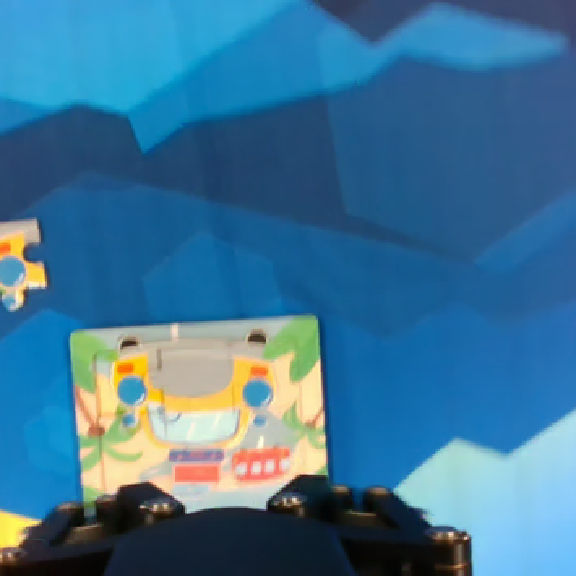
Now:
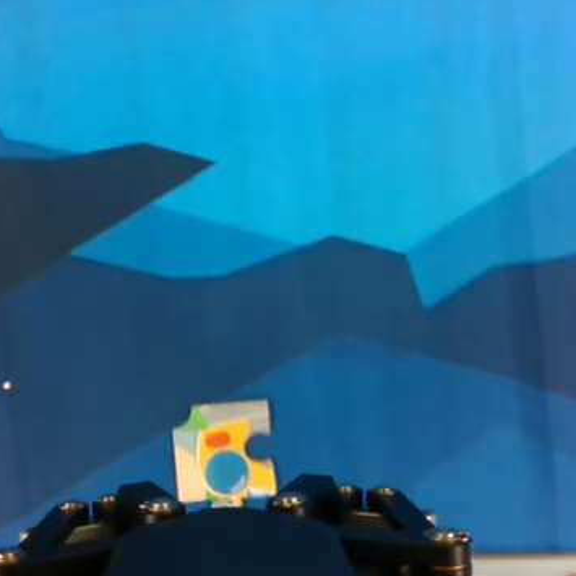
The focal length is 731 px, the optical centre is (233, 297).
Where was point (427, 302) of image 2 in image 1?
[144, 148]
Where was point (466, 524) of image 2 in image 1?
[180, 305]
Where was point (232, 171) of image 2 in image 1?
[4, 58]
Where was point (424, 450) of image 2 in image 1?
[148, 253]
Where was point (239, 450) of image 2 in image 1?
[18, 255]
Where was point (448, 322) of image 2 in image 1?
[158, 161]
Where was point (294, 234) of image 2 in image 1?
[48, 102]
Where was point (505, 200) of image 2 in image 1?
[189, 75]
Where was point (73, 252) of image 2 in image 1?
out of view
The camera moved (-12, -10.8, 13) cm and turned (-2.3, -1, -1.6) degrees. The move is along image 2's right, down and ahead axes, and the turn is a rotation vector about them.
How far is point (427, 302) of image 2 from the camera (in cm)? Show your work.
Same point in image 1: (144, 148)
Lens distortion: small
Without the rotation = (144, 148) rotated by (2.3, 1, 1.6) degrees = (161, 115)
Shift in x = 161 - 427 = -266 px
Pixels from centre = 161 - 233 = -72 px
Depth = (focal length · move right - pixels from centre · move ahead) / shift = (731 · (-12) - (-72) · 13) / (-266) = (-8772 - (-936)) / (-266) = -7836 / (-266) = 29.5 cm
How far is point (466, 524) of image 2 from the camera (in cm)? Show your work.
Same point in image 1: (180, 305)
Lens distortion: small
Without the rotation = (180, 305) rotated by (2.3, 1, 1.6) degrees = (193, 274)
Shift in x = 193 - 466 = -273 px
Pixels from centre = 193 - 233 = -40 px
Depth = (focal length · move right - pixels from centre · move ahead) / shift = (731 · (-12) - (-40) · 13) / (-273) = (-8772 - (-520)) / (-273) = -8252 / (-273) = 30.2 cm
